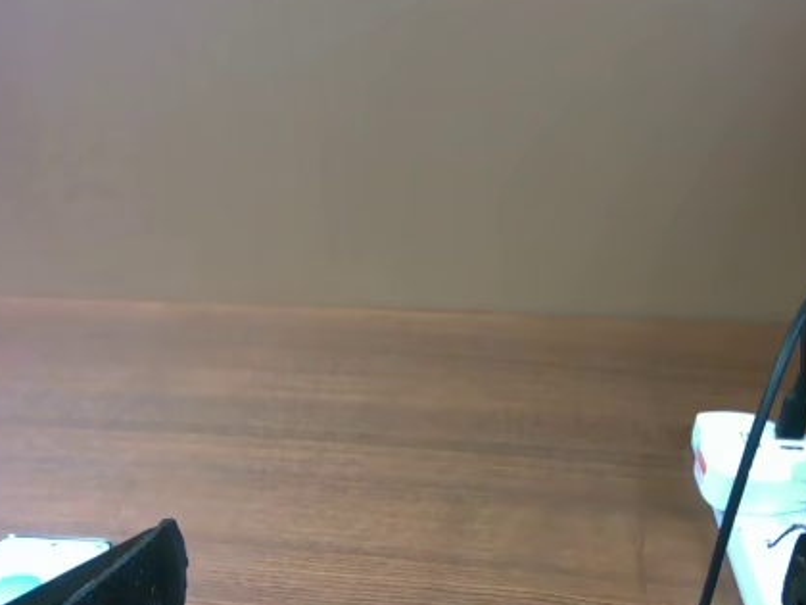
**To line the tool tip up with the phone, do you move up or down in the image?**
Down from the camera's view.

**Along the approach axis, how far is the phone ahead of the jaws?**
0.172 m ahead.

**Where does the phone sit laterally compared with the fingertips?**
Estimate: 0.246 m to the left.

